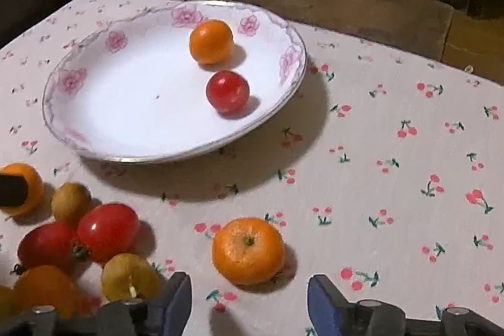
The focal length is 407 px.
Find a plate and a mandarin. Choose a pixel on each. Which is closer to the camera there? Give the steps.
Plate: at (114, 116), depth ~ 27.3 cm
Mandarin: at (248, 250), depth ~ 18.4 cm
Depths: 18.4 < 27.3
Answer: mandarin
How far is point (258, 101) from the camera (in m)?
0.264
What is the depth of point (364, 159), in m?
0.238
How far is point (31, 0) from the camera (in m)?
0.420
